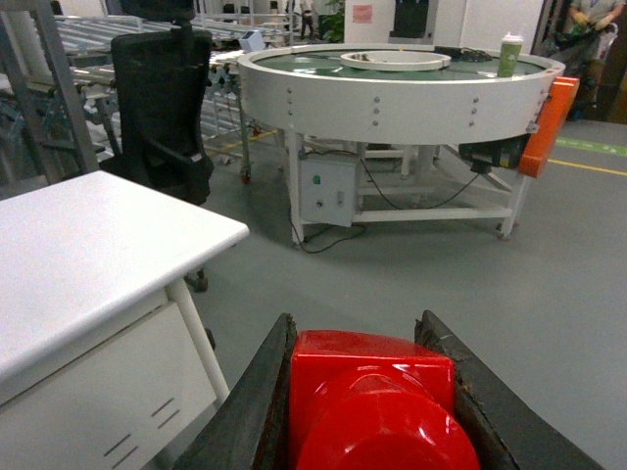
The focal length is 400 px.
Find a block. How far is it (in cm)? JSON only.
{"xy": [377, 405], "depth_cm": 6.2}
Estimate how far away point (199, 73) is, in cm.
154.7
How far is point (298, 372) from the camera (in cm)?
7.6
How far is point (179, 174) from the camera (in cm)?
160.0
